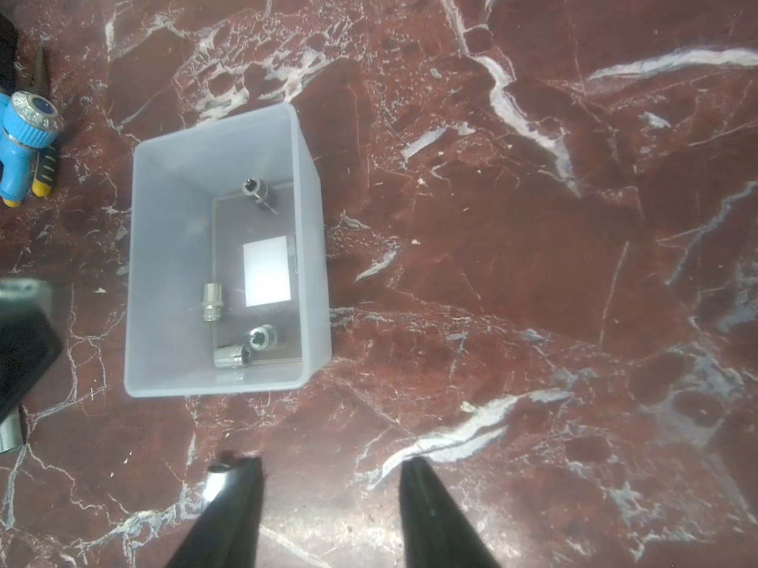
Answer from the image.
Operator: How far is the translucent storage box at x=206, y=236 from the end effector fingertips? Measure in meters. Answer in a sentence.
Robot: The separation between the fingertips and the translucent storage box measures 0.221m.
